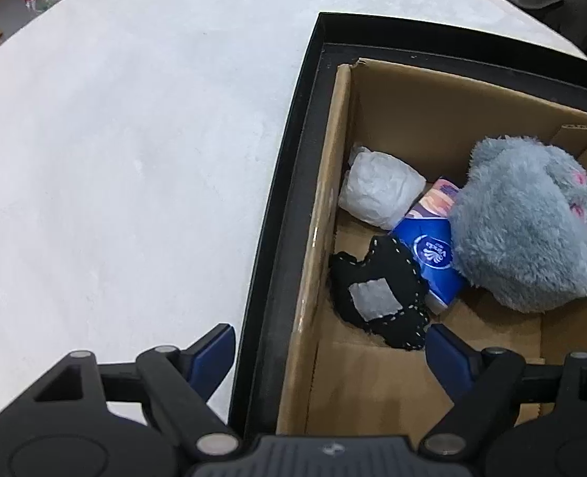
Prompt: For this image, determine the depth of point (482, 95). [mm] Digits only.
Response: 169

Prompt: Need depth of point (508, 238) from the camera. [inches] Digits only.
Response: 5.8

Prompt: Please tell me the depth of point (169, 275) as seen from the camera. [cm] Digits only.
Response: 24.5

